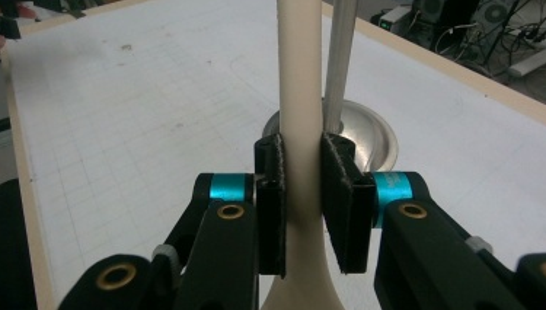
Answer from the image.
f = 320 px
Query: So how far away from us is the spot at (312,16) in this picture? Use cm. No need to be exact. Just the number.
Result: 9
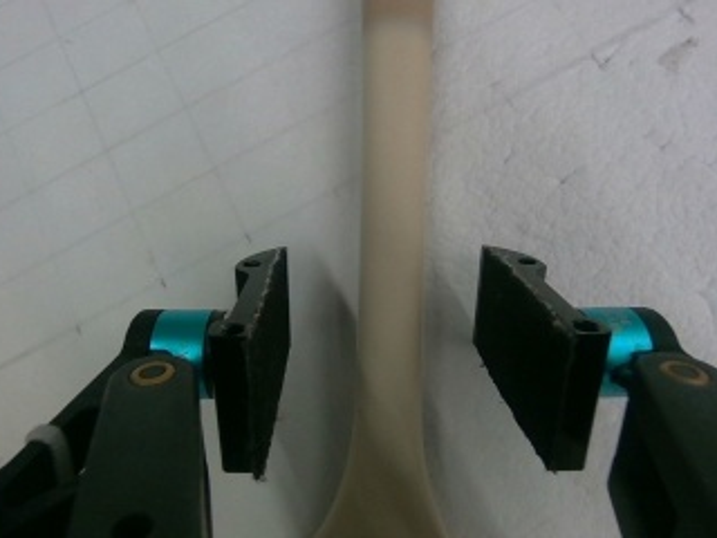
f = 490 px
Query: So how far away from us is the spot at (662,292) in this picture? Use cm. No need to be exact. Just the number.
Result: 11
